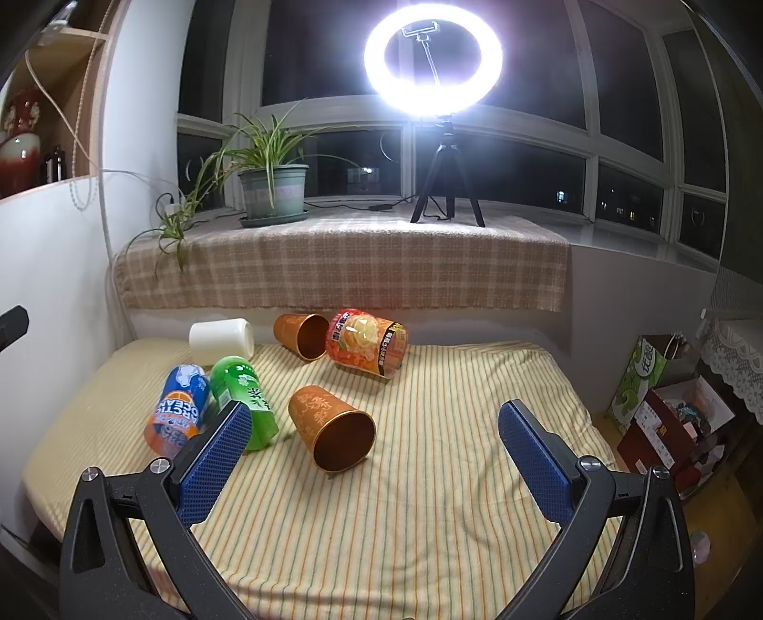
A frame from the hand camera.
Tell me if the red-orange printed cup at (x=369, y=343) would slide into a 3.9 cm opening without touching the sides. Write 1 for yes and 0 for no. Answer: 0
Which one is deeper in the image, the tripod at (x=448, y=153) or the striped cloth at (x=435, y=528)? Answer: the tripod
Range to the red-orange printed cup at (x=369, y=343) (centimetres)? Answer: 37.7 cm
